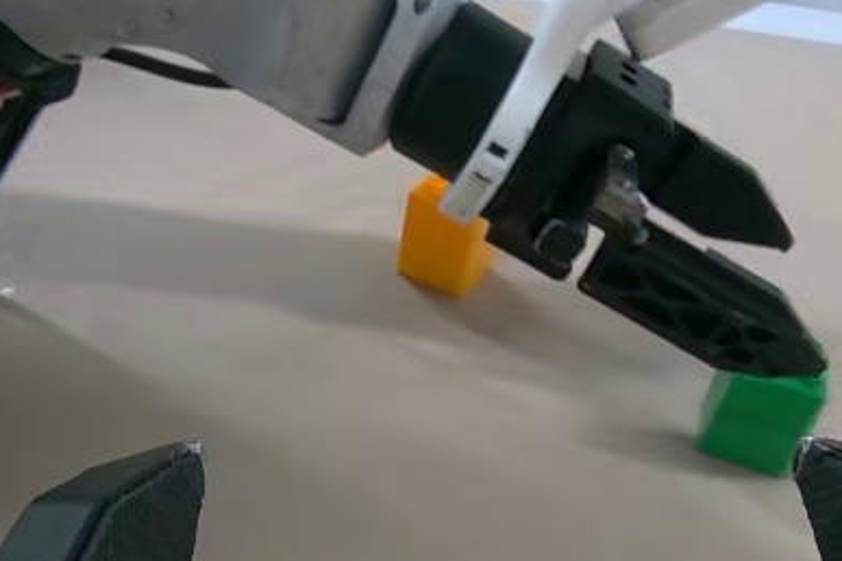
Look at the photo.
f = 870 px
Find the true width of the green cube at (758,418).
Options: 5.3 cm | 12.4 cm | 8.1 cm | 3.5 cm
3.5 cm

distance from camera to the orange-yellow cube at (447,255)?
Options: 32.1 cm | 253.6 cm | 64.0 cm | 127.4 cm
32.1 cm

